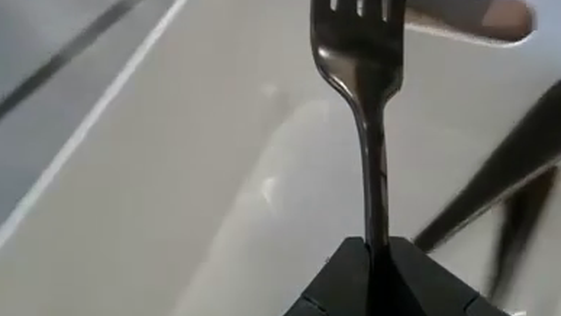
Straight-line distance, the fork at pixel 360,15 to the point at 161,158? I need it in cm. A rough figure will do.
9 centimetres
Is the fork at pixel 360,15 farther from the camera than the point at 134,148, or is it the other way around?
the point at 134,148
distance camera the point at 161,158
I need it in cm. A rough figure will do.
17 centimetres
